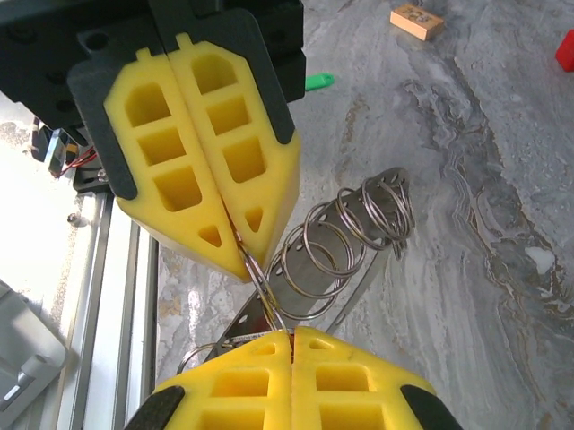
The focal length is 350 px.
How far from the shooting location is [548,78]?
357mm

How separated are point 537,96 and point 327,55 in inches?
8.98

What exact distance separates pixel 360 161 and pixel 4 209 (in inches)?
14.02

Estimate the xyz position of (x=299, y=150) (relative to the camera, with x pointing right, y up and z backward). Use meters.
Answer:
(0.003, 0.018, -0.098)

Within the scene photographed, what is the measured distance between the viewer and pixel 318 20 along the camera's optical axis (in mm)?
468

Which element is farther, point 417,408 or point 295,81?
point 295,81

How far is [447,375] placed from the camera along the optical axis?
22.3 centimetres

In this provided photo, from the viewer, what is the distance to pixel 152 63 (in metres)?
0.09

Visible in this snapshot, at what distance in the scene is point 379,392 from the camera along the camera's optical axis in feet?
0.20

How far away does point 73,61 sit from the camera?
0.10 meters

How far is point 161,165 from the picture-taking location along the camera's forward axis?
0.297ft

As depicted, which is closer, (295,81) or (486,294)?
(295,81)

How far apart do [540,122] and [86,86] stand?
0.38 meters

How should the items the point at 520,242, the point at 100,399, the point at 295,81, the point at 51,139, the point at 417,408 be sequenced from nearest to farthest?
the point at 417,408
the point at 295,81
the point at 100,399
the point at 520,242
the point at 51,139

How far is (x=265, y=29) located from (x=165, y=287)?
218 mm

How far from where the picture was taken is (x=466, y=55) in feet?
1.29

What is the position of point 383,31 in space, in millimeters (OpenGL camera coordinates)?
(119, 231, -436)

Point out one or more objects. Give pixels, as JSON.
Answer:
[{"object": "keyring", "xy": [369, 215]}]
